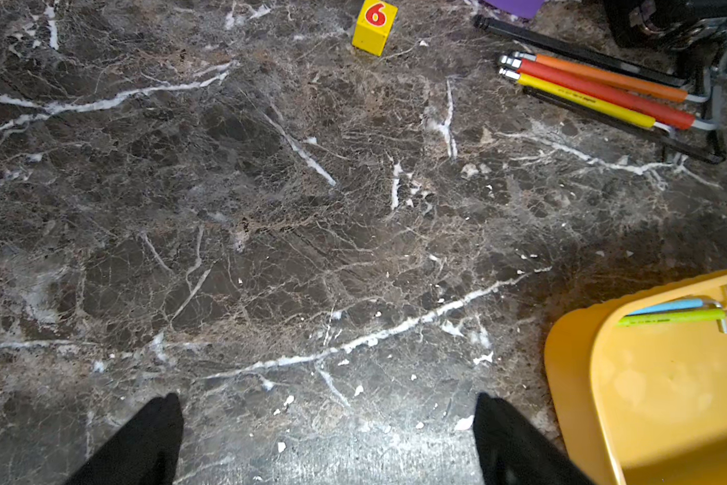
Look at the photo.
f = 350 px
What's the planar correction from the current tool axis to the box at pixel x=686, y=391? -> 0.299 metres right, then 0.168 metres down
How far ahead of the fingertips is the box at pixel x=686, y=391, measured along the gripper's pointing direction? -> 0.137 metres
